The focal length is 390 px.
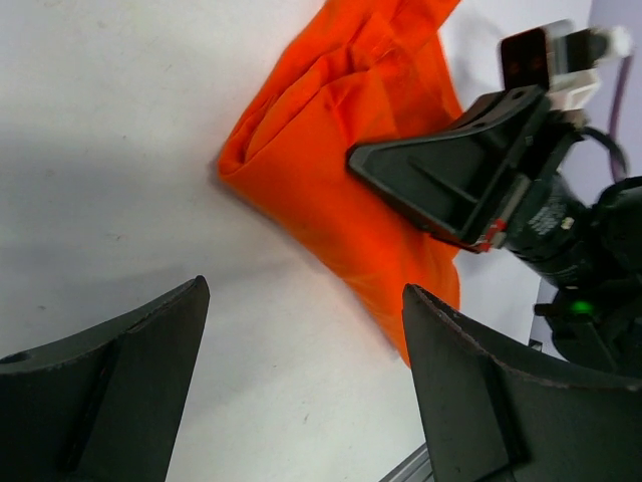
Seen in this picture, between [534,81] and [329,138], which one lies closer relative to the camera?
[329,138]

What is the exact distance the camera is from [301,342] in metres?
0.25

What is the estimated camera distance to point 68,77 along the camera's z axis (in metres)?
0.14

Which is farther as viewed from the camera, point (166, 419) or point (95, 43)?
point (95, 43)

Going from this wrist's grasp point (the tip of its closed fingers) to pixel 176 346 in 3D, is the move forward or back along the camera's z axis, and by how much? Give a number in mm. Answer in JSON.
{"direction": "back", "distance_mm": 31}

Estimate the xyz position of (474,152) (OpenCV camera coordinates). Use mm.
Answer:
(91, -53, 229)

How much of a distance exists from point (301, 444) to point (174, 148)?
212mm

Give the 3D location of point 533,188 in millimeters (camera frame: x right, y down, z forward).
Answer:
(122, -32, 222)

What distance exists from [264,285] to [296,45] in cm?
12.6

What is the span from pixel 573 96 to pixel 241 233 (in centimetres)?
22.2

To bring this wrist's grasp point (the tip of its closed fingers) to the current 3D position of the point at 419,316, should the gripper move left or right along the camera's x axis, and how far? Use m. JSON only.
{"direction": "right", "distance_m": 0.038}

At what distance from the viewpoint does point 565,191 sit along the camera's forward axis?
9.78 inches

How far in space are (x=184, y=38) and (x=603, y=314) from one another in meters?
0.30

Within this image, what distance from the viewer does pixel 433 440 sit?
0.11 m

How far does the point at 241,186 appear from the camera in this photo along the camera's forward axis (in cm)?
17.8

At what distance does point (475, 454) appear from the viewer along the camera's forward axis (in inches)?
3.13

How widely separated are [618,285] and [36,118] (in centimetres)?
33.1

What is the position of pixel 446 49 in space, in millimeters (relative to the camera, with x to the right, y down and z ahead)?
(102, -155, 312)

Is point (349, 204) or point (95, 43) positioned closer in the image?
point (95, 43)

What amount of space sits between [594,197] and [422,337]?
0.70 meters

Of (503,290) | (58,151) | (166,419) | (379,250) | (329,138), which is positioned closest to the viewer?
(166,419)

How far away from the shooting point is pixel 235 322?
208 millimetres

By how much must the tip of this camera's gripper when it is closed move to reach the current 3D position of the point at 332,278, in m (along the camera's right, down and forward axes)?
(0.015, 0.005, 0.111)

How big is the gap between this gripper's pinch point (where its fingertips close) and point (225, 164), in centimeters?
7.0

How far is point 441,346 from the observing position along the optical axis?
102 millimetres

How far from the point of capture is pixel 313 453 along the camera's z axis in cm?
28.0

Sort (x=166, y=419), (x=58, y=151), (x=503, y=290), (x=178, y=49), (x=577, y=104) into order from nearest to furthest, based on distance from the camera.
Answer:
(x=166, y=419), (x=58, y=151), (x=178, y=49), (x=577, y=104), (x=503, y=290)
